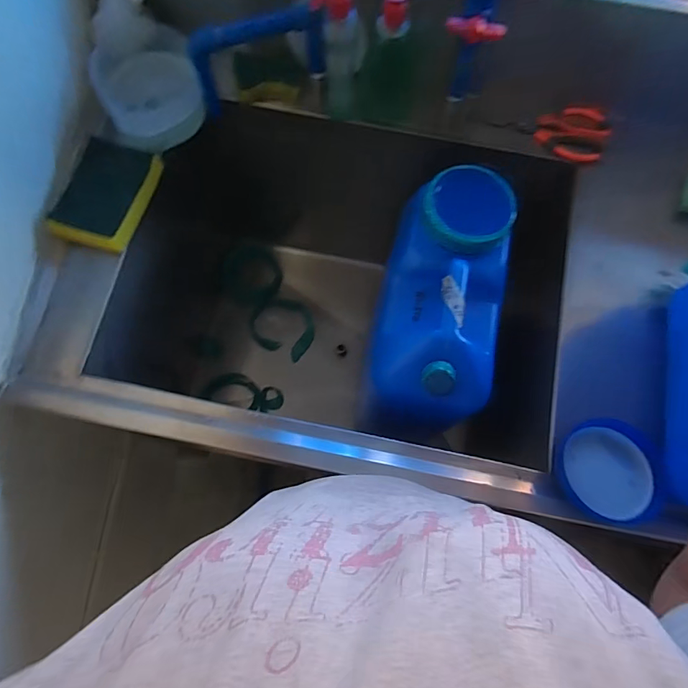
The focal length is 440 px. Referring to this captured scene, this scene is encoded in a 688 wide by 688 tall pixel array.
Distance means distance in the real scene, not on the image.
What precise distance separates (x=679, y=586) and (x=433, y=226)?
462 millimetres

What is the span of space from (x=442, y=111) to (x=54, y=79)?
1.724ft

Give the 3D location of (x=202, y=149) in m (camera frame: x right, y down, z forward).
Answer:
(-0.259, -0.342, 0.852)

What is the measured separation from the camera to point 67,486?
672 mm

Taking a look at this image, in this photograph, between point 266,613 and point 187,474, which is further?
point 187,474

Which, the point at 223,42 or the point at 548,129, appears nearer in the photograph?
the point at 223,42

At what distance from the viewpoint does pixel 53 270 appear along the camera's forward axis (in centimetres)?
58.9

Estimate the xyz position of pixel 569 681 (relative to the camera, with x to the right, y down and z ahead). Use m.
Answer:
(0.091, 0.137, 0.162)

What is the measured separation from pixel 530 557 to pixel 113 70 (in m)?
0.795

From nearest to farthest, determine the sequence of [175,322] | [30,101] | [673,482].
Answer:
[673,482] < [30,101] < [175,322]

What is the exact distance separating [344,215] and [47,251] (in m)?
0.629

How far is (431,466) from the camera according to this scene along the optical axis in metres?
0.563

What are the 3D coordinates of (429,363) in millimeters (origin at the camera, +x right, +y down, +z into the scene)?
(105, 30, 544)

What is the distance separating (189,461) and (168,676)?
1049 millimetres

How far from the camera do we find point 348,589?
0.214 meters

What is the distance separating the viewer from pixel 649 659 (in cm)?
16.9

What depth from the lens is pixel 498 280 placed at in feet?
2.073

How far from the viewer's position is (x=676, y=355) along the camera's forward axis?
0.531 m

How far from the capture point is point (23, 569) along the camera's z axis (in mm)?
592

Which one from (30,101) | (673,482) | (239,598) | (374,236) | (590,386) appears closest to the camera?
(239,598)

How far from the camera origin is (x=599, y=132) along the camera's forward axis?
67.5 centimetres

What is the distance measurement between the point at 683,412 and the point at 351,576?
18.92 inches

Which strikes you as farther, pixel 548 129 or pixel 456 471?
pixel 548 129
